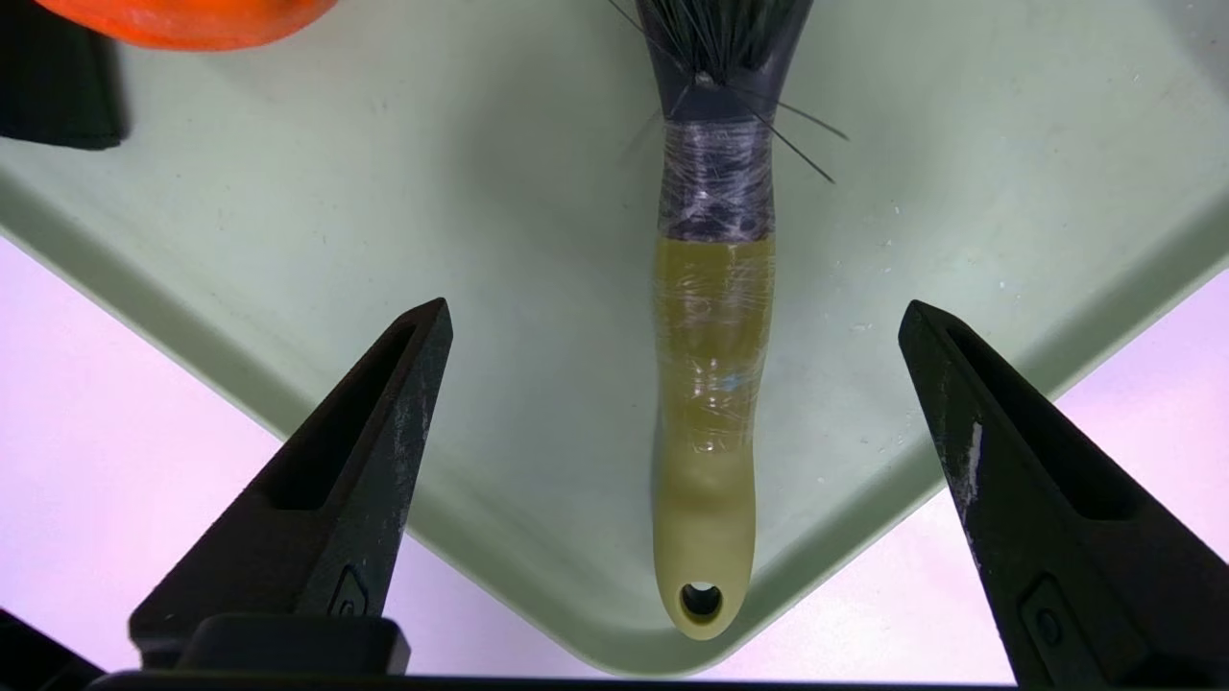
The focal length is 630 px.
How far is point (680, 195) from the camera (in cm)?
13.1
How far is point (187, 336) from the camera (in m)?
0.174
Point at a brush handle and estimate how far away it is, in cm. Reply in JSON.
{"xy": [714, 267], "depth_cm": 13.6}
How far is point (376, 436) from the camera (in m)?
0.085
